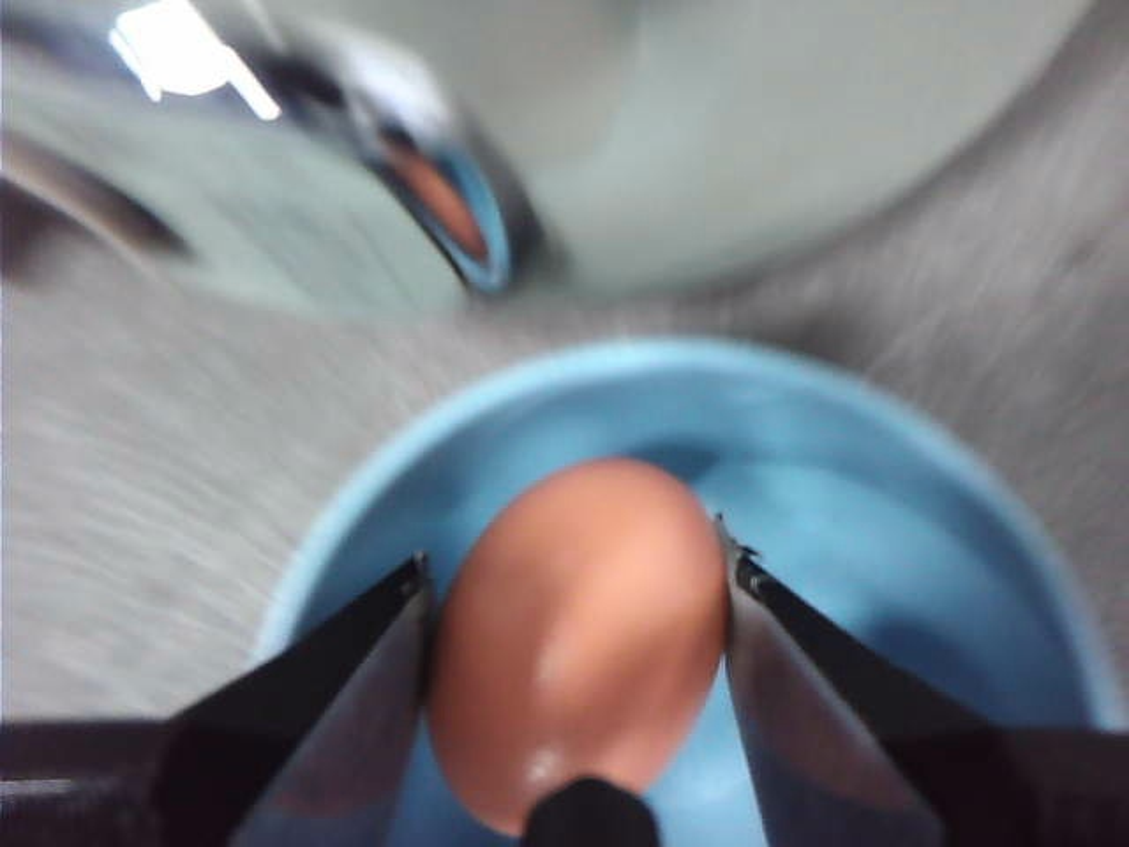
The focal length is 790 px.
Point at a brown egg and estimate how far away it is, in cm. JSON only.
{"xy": [577, 643], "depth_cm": 10.4}
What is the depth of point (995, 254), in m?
0.169
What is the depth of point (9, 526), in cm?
18.0
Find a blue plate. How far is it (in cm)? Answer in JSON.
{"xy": [868, 510], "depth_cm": 13.5}
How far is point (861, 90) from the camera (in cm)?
12.1
